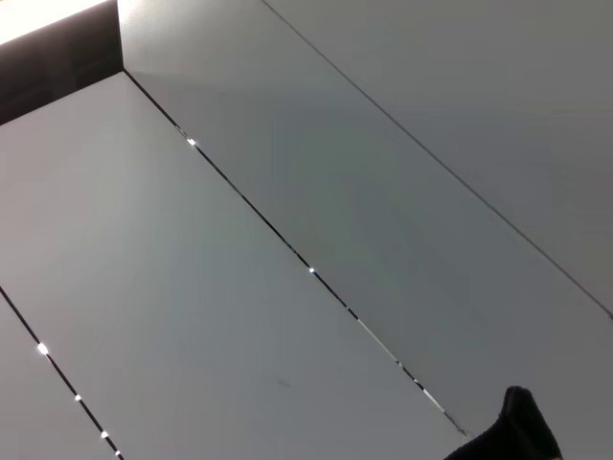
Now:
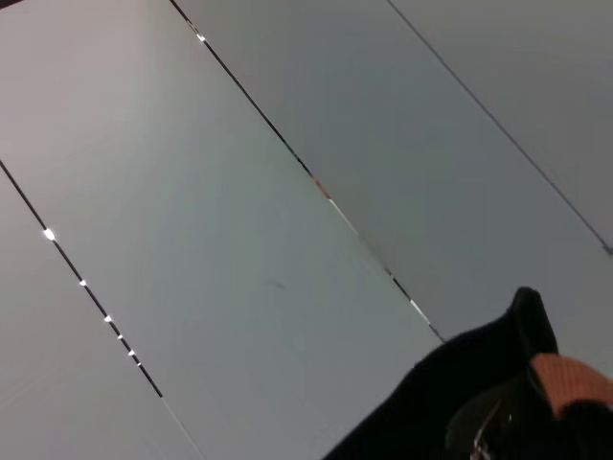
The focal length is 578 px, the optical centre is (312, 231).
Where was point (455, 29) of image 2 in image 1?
[431, 114]
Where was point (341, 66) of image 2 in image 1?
[326, 157]
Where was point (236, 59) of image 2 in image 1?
[225, 158]
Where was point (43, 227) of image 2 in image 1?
[36, 341]
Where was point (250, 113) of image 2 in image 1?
[242, 208]
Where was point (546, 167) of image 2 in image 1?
[540, 241]
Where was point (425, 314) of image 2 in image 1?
[438, 402]
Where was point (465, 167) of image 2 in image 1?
[458, 246]
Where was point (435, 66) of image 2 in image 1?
[416, 151]
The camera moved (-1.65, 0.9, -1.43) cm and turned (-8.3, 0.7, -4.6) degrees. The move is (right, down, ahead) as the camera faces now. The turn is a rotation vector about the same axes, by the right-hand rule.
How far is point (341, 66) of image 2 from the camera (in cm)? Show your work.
Match in image 1: (326, 157)
Lens distortion: small
Without the rotation = (326, 157) rotated by (8.3, -0.7, 4.6) degrees = (329, 71)
Disparity in x = 329 - 341 = -12 px
Pixels from centre = 329 - 312 = 17 px
Depth = (focal length * move right - pixels from centre * move ahead) / disparity = (578 * (-1.65) - 17 * (-1.43)) / (-12) = (-953.7 - (-24.31)) / (-12) = -929.39 / (-12) = 77.4 cm
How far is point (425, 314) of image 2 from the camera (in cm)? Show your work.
Match in image 1: (438, 402)
Lens distortion: small
Without the rotation = (438, 402) rotated by (8.3, -0.7, 4.6) degrees = (416, 323)
Disparity in x = 416 - 425 = -9 px, too small to triangulate
Depth by eye ≈ 94.7 cm
